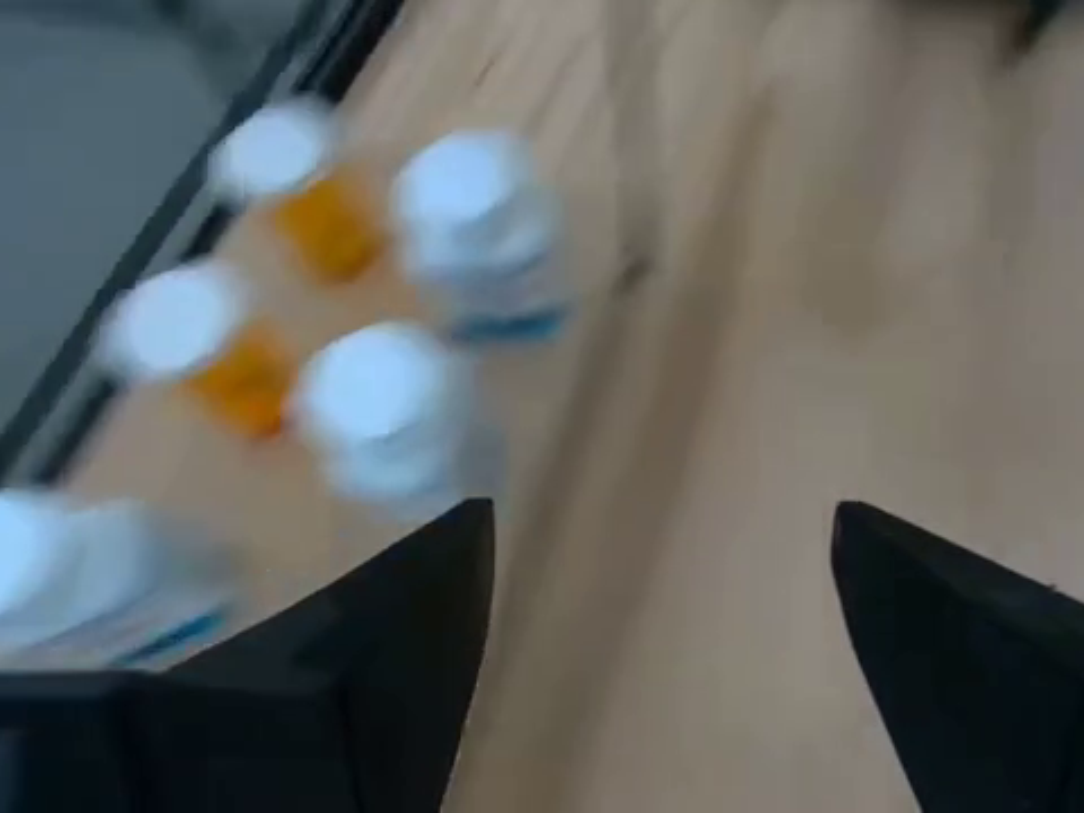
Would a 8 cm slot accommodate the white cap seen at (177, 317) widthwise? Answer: Yes
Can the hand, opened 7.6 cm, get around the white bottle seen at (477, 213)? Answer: Yes
